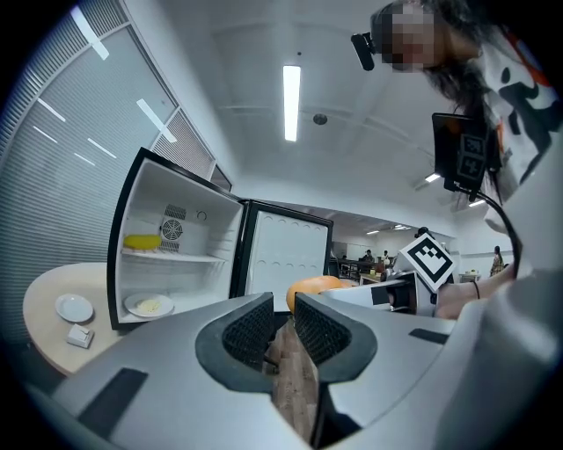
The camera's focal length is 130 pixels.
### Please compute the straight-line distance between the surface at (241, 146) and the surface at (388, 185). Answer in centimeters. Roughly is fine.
385 centimeters

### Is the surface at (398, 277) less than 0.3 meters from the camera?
Yep.

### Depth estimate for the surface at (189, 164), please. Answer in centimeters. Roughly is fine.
Around 147 centimeters.

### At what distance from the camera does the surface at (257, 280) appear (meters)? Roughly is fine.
About 0.48 meters.

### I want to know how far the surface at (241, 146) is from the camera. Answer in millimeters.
Its depth is about 2770 millimeters.

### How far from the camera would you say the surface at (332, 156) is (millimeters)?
2943 millimeters from the camera.

